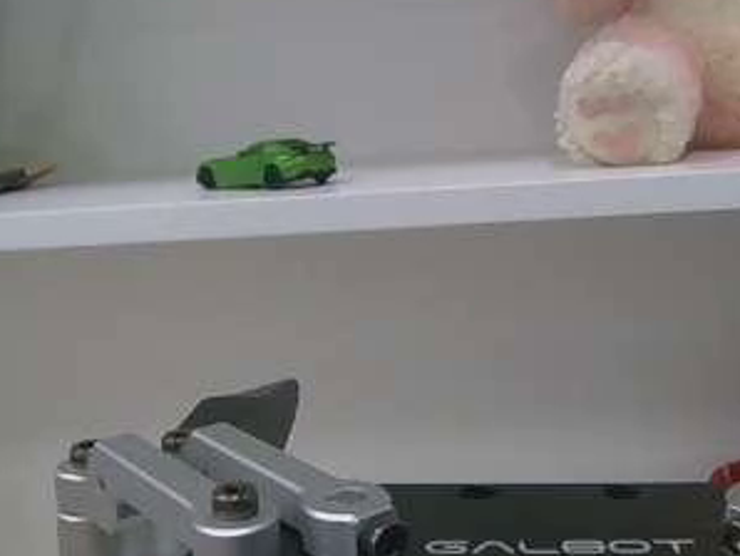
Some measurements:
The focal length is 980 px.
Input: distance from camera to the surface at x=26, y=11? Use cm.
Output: That's 72.8 centimetres.
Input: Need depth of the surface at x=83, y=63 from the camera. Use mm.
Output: The depth is 728 millimetres.
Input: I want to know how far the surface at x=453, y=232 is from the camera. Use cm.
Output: The surface at x=453, y=232 sits about 69.6 centimetres away.
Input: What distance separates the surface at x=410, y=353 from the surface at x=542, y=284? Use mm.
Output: It's about 109 millimetres.
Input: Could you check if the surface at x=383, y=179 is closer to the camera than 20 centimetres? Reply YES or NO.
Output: NO
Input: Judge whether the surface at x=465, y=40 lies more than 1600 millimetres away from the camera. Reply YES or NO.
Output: NO
